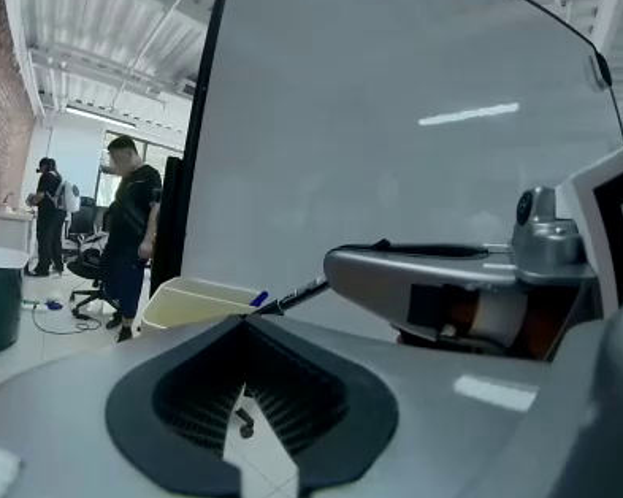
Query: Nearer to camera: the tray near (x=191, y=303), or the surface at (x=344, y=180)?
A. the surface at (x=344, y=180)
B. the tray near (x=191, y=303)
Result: B.
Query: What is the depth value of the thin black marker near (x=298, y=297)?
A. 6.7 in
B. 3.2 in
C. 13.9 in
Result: A.
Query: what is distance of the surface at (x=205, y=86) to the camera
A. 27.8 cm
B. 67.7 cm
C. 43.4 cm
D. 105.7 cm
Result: A.
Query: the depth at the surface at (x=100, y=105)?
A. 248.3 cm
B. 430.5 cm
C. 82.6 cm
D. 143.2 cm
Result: A.
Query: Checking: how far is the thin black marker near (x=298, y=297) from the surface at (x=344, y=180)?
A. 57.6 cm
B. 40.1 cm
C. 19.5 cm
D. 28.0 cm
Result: C.
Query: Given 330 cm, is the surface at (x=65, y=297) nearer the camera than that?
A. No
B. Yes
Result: B.
